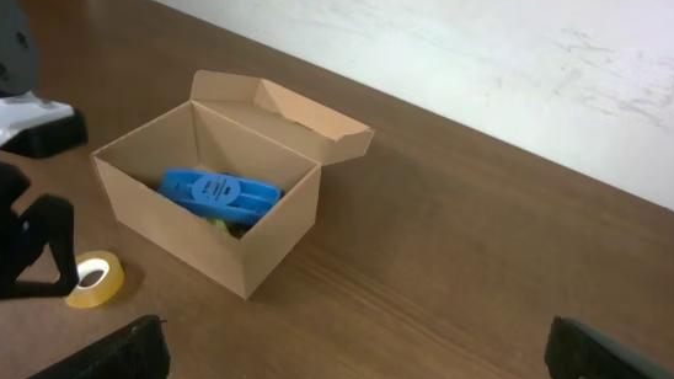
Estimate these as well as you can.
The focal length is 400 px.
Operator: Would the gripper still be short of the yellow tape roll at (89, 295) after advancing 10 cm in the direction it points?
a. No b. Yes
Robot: b
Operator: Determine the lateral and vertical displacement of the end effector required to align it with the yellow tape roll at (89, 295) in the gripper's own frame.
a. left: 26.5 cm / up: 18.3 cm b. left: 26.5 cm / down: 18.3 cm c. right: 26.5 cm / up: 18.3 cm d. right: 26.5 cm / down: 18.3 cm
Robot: b
